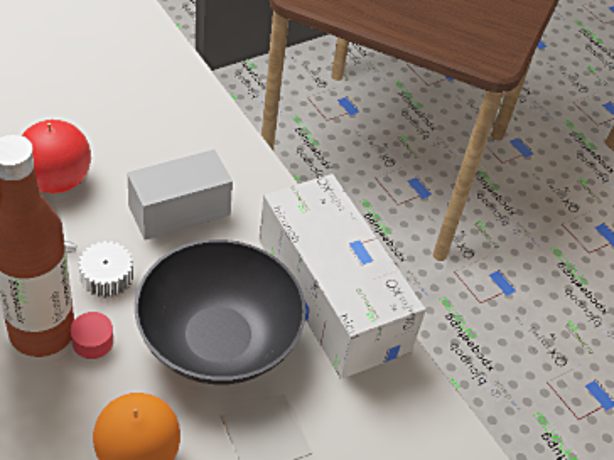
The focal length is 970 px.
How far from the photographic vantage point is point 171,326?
876 millimetres

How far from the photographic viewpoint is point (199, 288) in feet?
2.96

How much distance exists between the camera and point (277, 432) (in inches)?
32.49

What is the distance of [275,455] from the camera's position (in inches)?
31.93

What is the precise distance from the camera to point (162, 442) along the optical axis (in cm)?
75.1
